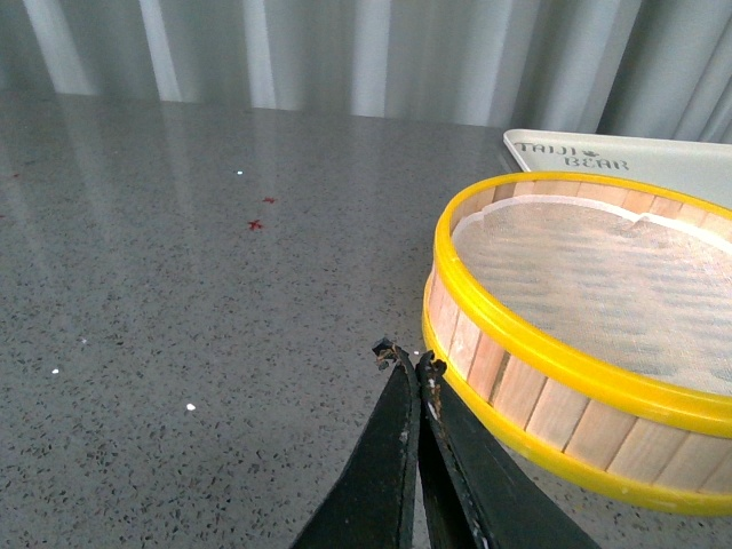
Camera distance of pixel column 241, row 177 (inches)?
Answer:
Around 18.1 in.
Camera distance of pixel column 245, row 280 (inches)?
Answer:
Around 12.4 in.
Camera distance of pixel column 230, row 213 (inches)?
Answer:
Around 15.7 in.
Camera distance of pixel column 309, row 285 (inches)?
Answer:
Around 12.4 in.
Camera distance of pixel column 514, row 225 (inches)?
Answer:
Around 13.0 in.
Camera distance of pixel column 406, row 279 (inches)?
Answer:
Around 12.9 in.
